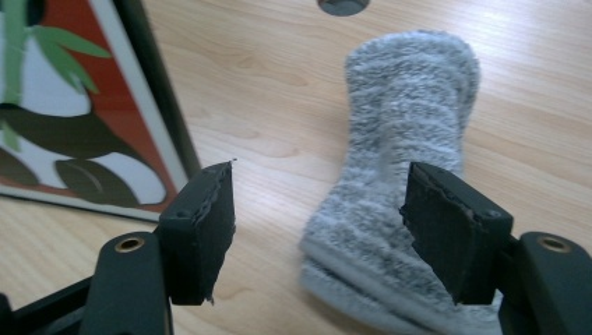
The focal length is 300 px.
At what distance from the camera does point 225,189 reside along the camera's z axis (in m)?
0.089

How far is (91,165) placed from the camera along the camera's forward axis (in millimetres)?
183

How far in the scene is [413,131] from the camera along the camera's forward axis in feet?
0.468

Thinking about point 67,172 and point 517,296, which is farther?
point 67,172

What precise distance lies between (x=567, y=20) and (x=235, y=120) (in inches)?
10.86

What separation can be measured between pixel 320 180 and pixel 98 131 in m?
0.134

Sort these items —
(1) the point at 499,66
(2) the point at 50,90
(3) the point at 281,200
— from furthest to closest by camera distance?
(1) the point at 499,66 > (3) the point at 281,200 > (2) the point at 50,90

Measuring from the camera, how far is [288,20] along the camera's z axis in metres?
0.276

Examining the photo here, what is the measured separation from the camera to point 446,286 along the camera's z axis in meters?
0.077

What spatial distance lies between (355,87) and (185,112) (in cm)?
14.2

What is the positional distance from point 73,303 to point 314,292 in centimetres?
11.5

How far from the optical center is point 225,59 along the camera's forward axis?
264 millimetres

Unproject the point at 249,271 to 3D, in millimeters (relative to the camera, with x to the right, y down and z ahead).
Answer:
(-28, 64, 187)

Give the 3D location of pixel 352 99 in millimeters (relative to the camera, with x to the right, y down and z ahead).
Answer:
(33, -39, 176)

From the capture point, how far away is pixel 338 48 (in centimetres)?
25.6

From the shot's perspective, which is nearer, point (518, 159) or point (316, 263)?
point (316, 263)

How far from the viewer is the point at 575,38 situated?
233 millimetres

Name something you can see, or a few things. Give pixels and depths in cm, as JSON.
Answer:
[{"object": "sock", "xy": [407, 105], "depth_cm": 14.9}]
